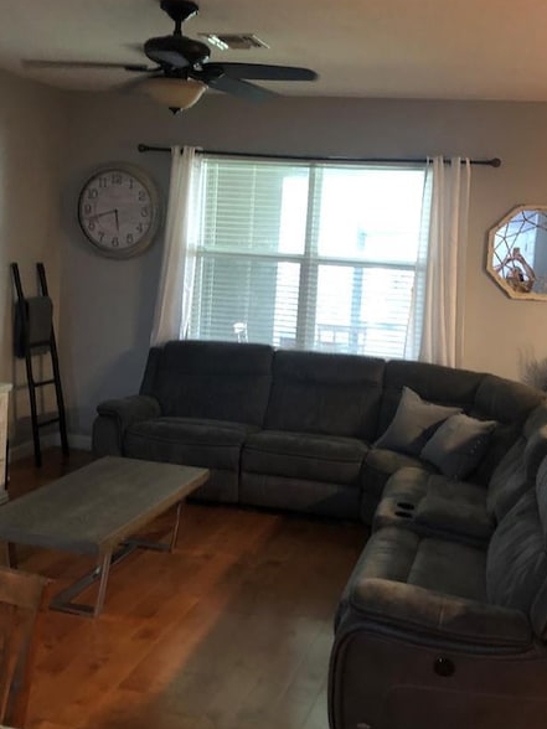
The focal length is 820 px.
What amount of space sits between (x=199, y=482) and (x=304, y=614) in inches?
34.6

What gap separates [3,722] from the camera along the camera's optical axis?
1.58 metres

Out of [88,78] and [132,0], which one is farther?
[88,78]

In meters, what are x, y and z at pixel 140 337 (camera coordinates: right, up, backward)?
(-0.98, 0.20, -6.04)

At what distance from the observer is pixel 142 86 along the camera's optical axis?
3.33 m

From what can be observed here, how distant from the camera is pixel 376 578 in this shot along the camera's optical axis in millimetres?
2924

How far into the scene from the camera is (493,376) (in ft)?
16.4

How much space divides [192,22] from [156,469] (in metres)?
2.18

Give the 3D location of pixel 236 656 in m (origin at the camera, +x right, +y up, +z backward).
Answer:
(-0.15, -1.15, -3.25)

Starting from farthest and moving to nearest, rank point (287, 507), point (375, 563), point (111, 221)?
point (111, 221), point (287, 507), point (375, 563)

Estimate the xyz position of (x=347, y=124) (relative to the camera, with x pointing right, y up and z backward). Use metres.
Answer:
(0.50, 1.62, -5.44)

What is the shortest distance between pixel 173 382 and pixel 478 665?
131 inches

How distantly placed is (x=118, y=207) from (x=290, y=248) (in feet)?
4.30

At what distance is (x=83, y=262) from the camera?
6071 mm

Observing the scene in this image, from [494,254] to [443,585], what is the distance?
2.84 metres

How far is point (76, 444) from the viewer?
6.22 meters

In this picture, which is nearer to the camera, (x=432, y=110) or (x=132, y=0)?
(x=132, y=0)

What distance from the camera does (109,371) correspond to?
6129 mm

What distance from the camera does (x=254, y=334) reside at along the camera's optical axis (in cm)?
578

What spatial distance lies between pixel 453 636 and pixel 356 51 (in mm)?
2855

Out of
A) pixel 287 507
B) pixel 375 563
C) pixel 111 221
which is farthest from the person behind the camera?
pixel 111 221

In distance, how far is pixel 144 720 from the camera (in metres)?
2.79
